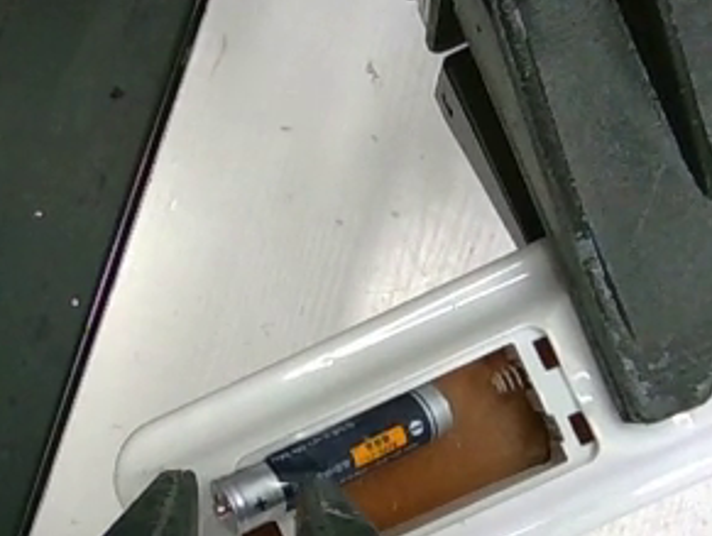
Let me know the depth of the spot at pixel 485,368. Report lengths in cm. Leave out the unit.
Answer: 16
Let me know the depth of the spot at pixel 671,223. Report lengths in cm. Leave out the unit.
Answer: 15
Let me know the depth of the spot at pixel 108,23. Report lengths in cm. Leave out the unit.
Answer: 36
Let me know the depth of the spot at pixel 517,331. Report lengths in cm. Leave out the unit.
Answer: 16
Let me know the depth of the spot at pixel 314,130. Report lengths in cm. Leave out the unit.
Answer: 37
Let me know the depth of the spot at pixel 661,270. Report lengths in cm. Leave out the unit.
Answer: 15
